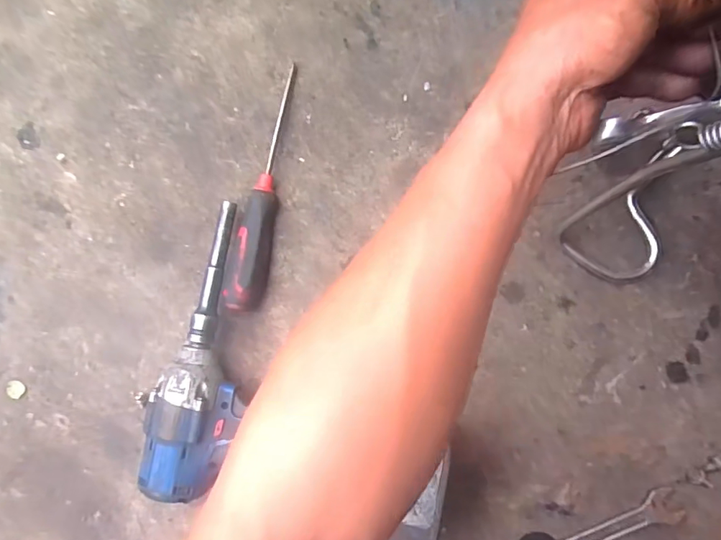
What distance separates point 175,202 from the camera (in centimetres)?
45.1

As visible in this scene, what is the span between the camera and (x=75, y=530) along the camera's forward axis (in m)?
0.438

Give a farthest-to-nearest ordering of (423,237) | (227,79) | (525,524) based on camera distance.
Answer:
(227,79) → (525,524) → (423,237)

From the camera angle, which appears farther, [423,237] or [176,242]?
[176,242]

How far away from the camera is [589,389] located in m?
0.423

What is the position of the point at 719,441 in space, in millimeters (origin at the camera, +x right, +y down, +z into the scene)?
(296, 143, 413)

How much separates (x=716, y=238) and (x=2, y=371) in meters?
0.666

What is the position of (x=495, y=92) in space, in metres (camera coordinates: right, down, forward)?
(0.058, -0.076, 0.211)

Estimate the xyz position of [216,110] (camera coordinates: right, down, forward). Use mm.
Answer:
(-138, -151, 452)

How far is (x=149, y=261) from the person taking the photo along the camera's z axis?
450 millimetres

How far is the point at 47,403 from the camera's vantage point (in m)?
0.450

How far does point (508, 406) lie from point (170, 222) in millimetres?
351

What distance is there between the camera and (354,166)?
448mm

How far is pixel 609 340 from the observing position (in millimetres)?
425

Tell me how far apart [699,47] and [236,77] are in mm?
360

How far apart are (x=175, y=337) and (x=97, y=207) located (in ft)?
0.483

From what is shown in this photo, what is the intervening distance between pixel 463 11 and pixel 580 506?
1.474ft

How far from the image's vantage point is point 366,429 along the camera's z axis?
0.168 m

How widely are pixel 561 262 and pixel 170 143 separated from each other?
1.237 feet

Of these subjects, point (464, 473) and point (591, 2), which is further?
point (464, 473)

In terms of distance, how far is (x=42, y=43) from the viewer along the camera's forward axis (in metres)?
0.456

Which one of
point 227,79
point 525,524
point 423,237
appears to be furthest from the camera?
point 227,79

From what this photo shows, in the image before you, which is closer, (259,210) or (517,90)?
(517,90)
